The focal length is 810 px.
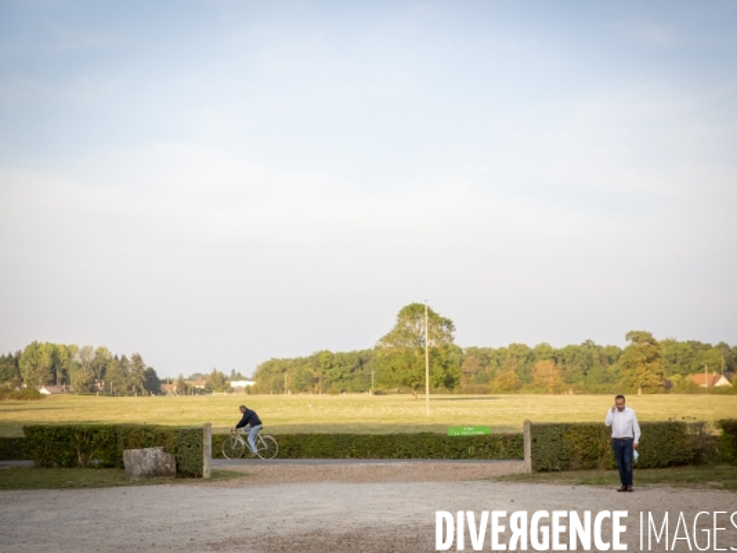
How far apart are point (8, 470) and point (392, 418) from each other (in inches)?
1558

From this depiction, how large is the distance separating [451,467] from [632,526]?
11.3 m

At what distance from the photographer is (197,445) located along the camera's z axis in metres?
21.3

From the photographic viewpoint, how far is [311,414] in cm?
7164

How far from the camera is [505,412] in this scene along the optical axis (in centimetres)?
6883

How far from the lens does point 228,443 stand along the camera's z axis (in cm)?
2812

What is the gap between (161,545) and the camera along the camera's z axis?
11.6 m

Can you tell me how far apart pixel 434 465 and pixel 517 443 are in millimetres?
3908

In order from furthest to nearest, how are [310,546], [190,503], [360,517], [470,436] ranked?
[470,436] > [190,503] > [360,517] > [310,546]

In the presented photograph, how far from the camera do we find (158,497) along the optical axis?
17.5 metres

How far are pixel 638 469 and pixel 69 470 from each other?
15543 mm

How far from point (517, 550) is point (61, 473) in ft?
50.8

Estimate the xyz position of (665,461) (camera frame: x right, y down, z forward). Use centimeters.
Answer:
(779, 484, 2101)

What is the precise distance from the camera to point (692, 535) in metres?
11.4

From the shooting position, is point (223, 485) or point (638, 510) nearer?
point (638, 510)

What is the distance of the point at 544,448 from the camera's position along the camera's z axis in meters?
20.7

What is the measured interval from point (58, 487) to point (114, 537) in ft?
27.0

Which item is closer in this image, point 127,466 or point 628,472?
point 628,472

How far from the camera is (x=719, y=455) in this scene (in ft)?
70.0

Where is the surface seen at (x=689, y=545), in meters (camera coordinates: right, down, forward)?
(4.34, 3.64, 10.86)

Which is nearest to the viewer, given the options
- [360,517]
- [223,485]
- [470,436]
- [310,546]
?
[310,546]

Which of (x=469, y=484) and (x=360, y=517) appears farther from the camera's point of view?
(x=469, y=484)

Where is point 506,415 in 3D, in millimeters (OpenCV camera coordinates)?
(10895, 10964, 63376)
